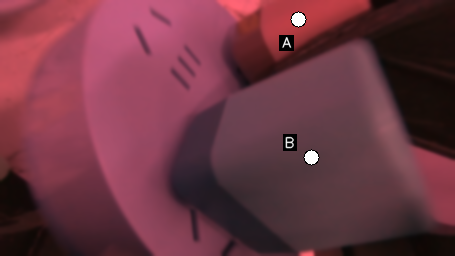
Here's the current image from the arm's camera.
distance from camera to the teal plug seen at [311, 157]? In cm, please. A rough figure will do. 5
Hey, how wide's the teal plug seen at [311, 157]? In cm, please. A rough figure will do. 4
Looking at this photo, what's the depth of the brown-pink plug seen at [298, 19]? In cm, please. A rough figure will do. 9
